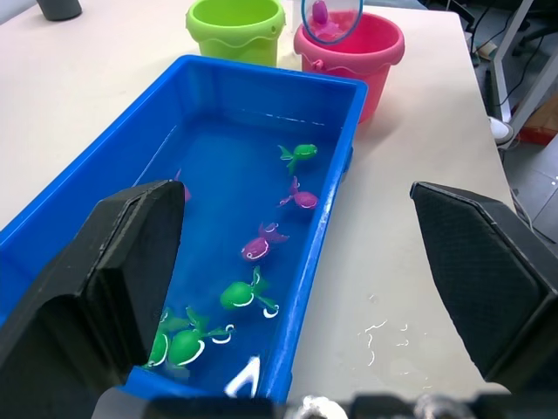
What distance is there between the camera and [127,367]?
68 mm

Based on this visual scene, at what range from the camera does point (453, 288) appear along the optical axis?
0.079 metres

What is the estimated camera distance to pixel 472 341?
0.239 feet

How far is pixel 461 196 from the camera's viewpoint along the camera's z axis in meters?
0.078

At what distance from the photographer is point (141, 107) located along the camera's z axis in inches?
11.54

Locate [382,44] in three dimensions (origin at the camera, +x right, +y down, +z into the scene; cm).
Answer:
(11.3, -17.8, 37.1)

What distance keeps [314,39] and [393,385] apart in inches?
13.36

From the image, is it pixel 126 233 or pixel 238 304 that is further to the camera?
pixel 238 304

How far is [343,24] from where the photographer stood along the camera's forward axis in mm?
396

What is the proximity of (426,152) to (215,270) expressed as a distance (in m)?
0.259

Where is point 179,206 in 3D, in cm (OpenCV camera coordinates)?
(-2.7, -0.1, 9.2)

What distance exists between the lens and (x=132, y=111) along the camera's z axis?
286 mm

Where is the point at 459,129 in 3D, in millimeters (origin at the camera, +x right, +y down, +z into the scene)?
(211, -92, 397)

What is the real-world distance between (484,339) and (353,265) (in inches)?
7.97

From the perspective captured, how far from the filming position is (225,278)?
25.3 cm

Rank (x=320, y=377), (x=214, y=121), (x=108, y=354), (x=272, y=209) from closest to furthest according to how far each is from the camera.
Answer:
(x=108, y=354) → (x=320, y=377) → (x=272, y=209) → (x=214, y=121)

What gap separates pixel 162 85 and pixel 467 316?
31.5 cm

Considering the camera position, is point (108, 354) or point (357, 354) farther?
point (357, 354)

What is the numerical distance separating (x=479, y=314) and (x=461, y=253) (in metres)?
0.013

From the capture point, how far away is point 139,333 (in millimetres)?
66

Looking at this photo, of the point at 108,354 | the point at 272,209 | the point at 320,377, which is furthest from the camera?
the point at 272,209

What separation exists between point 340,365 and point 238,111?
267mm
